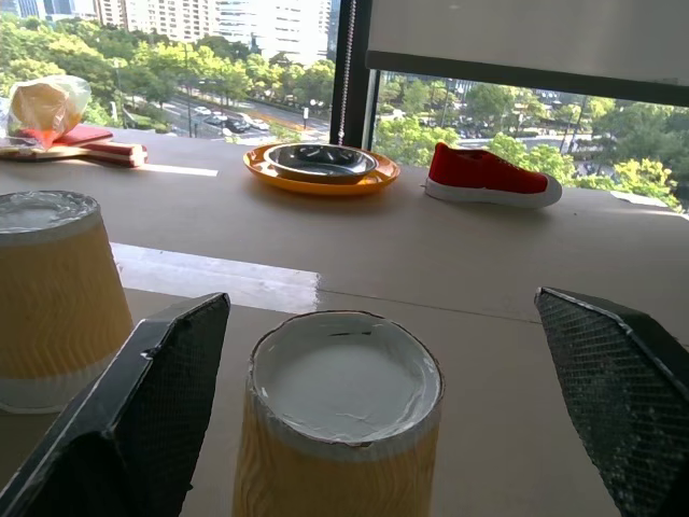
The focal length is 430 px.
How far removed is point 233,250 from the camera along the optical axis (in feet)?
1.123

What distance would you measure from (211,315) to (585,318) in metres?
0.075

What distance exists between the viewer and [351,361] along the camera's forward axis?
0.122 metres

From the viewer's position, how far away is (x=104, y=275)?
0.641ft

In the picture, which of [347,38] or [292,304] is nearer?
[292,304]

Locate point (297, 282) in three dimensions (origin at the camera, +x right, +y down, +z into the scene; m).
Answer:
(-0.031, 0.016, 0.306)

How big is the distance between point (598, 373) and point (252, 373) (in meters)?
0.080

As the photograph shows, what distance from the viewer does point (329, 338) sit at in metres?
0.129

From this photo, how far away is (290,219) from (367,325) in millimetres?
290

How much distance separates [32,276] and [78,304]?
2.1cm

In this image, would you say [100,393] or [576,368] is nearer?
[100,393]

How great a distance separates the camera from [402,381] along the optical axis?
0.117 m

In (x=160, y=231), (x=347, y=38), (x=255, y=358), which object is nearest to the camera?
(x=255, y=358)

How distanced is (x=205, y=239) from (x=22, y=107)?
0.362 metres

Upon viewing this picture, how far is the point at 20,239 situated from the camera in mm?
168

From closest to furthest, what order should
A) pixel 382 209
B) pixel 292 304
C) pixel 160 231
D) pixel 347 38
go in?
pixel 292 304, pixel 160 231, pixel 382 209, pixel 347 38

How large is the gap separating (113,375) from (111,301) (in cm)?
15.5

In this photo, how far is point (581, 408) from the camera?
0.270 feet

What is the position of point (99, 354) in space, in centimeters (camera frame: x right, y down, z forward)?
(-11.3, 4.4, 19.7)

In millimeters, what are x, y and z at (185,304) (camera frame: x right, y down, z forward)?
(-32, 9, 88)

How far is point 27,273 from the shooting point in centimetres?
17.2

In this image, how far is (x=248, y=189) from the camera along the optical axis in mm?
483

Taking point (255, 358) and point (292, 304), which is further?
point (292, 304)
